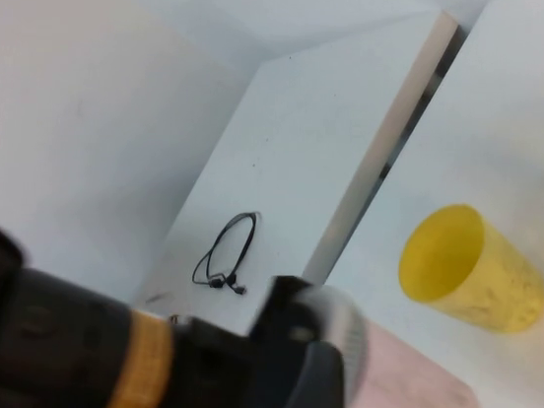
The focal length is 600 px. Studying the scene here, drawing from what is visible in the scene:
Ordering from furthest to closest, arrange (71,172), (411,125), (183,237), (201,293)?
(71,172) → (183,237) → (201,293) → (411,125)

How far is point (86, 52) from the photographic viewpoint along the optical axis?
1306mm

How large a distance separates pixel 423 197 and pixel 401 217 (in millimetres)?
31

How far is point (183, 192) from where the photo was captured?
1.472 meters

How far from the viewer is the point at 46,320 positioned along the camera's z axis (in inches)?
8.89

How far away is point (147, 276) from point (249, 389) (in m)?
0.948

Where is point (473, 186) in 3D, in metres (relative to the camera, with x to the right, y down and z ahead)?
(0.190, -0.016, 0.562)

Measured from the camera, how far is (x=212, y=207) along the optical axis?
107.8 centimetres

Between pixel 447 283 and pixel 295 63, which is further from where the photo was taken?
pixel 295 63

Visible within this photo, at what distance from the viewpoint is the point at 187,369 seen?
251 mm

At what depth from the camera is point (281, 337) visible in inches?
8.87

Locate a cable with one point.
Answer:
(228, 253)

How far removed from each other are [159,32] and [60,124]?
29.6 cm

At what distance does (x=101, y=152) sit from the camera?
1371 mm

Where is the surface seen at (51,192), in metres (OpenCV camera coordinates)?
(-0.487, -0.024, 1.346)

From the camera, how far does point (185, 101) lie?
142.0cm

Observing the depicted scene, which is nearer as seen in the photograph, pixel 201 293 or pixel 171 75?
pixel 201 293

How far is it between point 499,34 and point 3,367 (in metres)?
0.595
